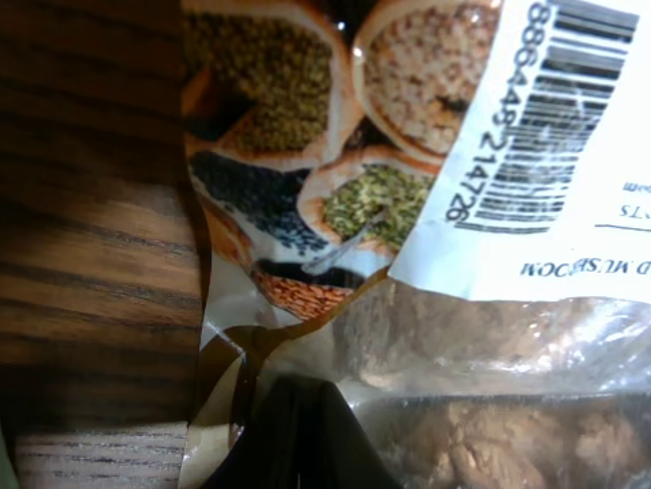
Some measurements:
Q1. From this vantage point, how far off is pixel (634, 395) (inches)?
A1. 4.9 inches

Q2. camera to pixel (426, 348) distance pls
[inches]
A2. 3.8 inches

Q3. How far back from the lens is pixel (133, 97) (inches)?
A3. 2.5 inches

